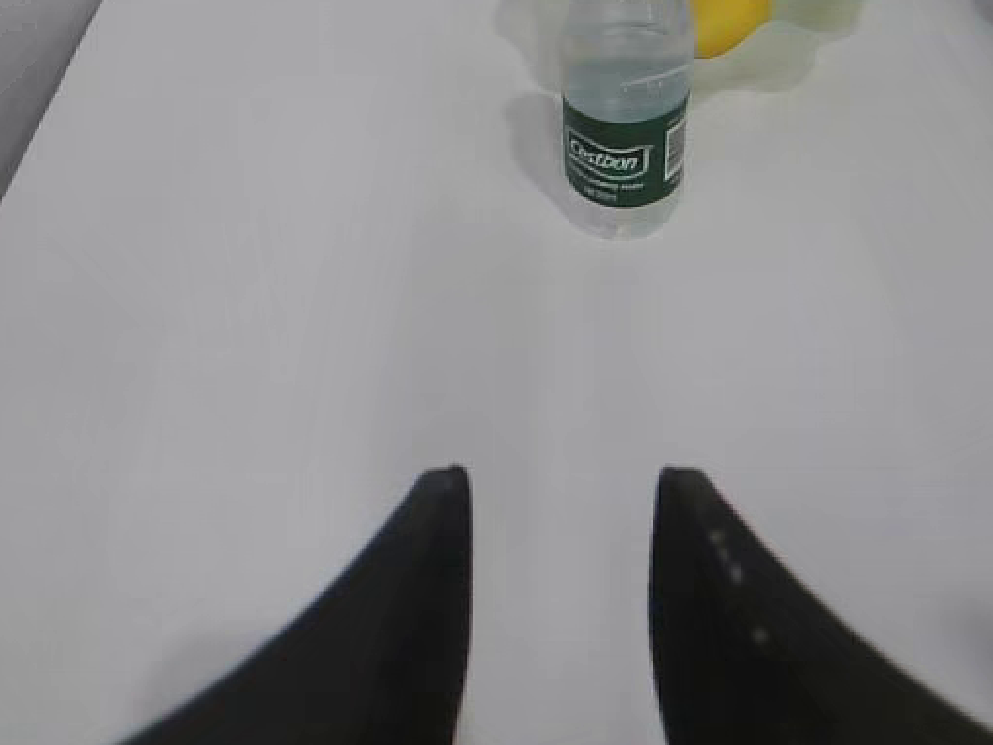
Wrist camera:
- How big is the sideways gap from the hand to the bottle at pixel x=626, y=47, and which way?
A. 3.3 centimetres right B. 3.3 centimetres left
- A. 3.3 centimetres right
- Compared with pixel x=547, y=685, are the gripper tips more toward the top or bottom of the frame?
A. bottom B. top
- B. top
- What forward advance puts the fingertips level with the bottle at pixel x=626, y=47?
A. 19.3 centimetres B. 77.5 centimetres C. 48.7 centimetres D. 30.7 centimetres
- D. 30.7 centimetres
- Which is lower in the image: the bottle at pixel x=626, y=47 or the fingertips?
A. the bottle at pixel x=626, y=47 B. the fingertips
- B. the fingertips
